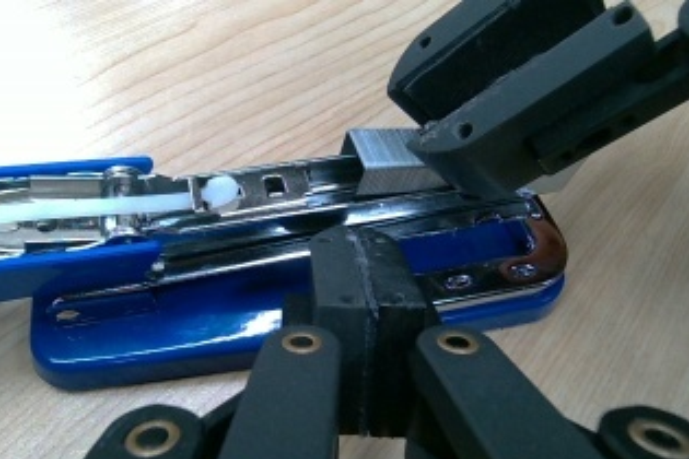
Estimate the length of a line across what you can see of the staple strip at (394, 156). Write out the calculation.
Real size ≈ 1.5 cm
Edges: (392, 128), (397, 191)
Size in the image = √((397 − 392)² + (191 − 128)²) = 63 px
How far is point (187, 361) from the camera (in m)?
0.104
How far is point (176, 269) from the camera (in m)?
0.100
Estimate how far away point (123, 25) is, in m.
0.185
